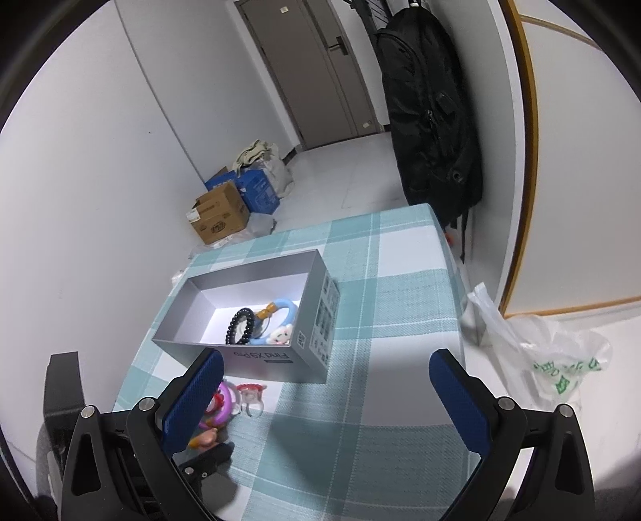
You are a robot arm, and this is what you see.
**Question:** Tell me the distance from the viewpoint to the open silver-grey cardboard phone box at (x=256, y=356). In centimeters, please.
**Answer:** 16.7 cm

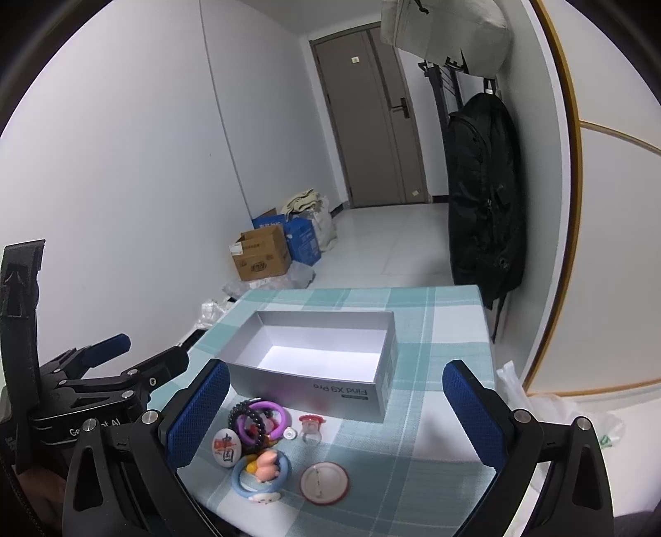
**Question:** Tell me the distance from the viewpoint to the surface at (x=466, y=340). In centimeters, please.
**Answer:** 27.2 cm

